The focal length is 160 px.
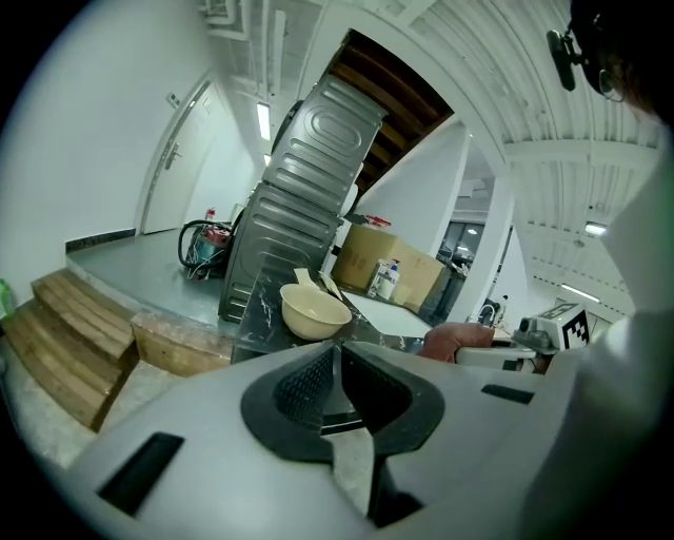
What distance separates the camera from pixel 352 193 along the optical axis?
954 millimetres

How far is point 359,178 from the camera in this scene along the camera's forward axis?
2.232 meters

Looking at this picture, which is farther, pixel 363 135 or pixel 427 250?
pixel 427 250

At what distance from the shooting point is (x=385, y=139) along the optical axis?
1.557 m

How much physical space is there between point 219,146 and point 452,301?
436.6 centimetres

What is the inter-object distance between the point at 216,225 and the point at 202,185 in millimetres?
1718

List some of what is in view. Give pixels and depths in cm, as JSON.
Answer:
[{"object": "bowl", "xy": [314, 311], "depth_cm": 27.8}]

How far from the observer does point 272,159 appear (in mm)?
705

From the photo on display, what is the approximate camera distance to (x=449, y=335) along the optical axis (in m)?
0.171

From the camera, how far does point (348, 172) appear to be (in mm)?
863

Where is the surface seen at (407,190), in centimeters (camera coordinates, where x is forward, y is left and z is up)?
(169.0, -81.4, 91.3)

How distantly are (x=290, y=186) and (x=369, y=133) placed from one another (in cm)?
62.0

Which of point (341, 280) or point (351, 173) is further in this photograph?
point (341, 280)

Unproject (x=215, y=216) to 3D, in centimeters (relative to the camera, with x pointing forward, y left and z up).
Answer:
(300.1, 278.5, 115.4)

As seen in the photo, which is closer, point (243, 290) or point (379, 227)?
point (243, 290)

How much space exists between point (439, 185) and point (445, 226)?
0.437m

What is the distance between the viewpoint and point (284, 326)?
0.230 meters

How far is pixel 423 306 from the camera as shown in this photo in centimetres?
152.4
